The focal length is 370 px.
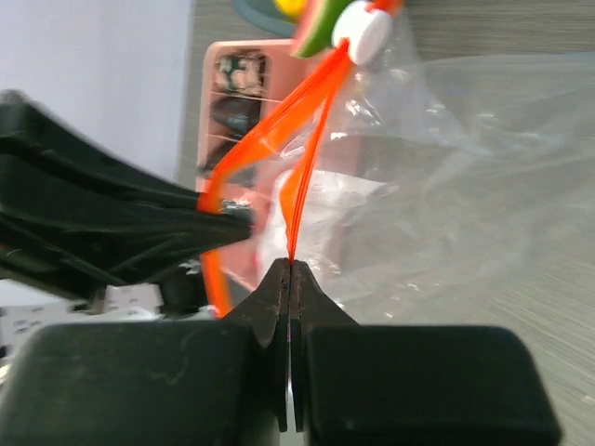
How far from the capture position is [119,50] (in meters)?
0.682

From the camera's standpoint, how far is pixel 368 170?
420mm

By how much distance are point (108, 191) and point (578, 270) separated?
0.345m

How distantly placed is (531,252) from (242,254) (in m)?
0.371

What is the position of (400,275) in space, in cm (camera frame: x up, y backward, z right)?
(-5.9, -40.9, 11.4)

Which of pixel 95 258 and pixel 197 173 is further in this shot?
pixel 197 173

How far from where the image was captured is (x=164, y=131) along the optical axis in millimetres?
804

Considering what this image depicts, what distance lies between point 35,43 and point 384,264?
26.21 inches

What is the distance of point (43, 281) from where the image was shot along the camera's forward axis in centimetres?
17.9

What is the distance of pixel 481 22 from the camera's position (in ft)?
1.063

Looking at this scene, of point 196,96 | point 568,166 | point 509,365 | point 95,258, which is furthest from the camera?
point 196,96

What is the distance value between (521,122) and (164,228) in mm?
301

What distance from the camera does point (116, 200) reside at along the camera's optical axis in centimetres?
17.5

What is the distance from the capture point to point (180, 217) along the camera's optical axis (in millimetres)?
190

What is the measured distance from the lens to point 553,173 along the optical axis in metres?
0.297

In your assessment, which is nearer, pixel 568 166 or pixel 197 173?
pixel 568 166

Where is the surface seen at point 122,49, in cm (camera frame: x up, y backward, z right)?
(32.9, -68.4, -33.5)
